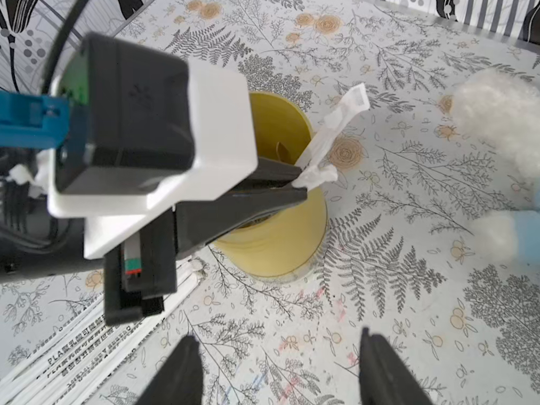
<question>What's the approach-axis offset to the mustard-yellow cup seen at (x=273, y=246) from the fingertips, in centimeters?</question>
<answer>14.9</answer>
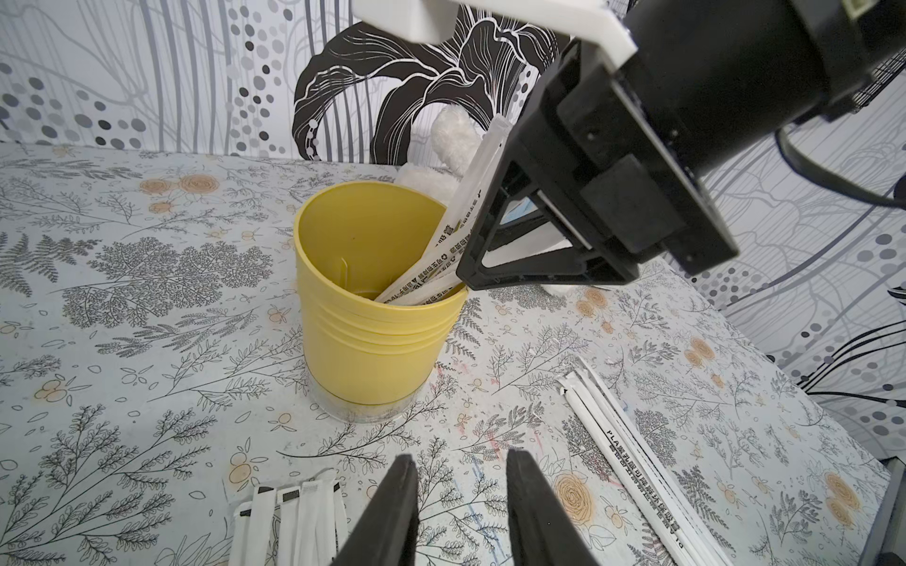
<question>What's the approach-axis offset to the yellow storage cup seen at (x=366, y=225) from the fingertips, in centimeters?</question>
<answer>18.5</answer>
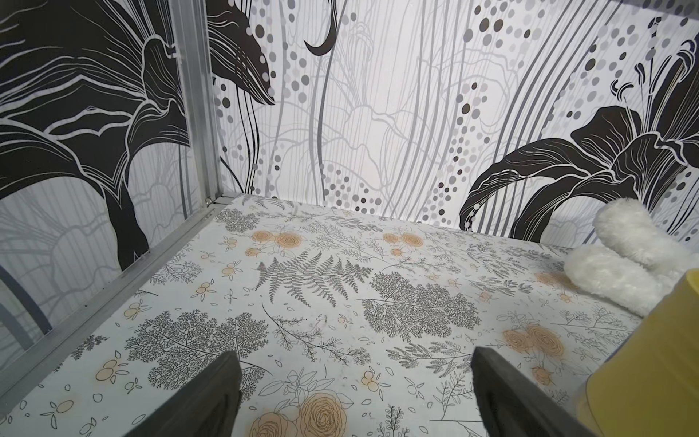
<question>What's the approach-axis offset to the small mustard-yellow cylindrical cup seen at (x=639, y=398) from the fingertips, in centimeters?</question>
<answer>3.4</answer>
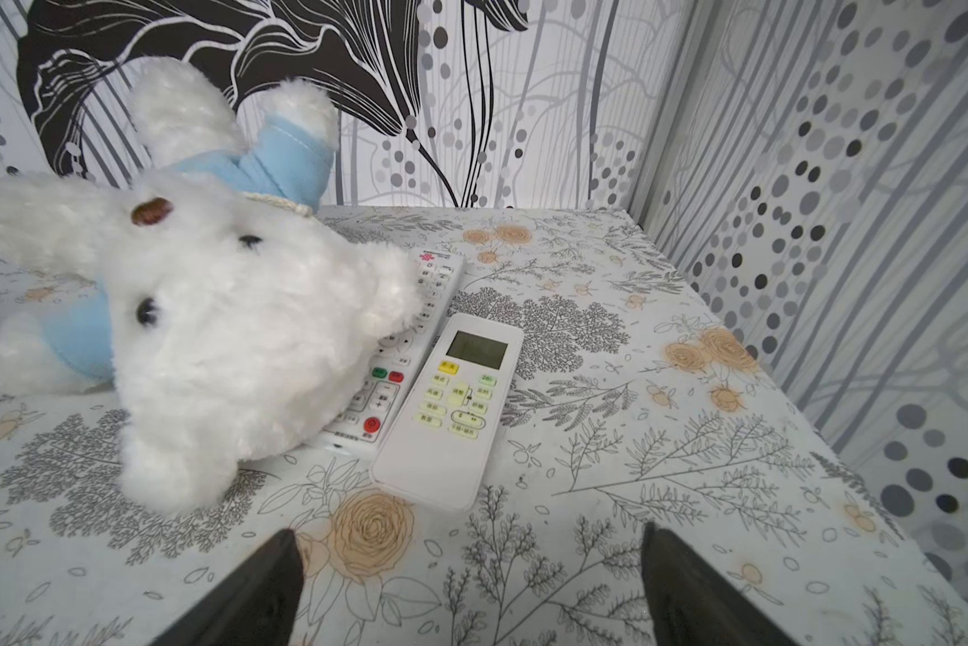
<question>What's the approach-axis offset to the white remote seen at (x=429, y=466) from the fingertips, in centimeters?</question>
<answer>7.6</answer>
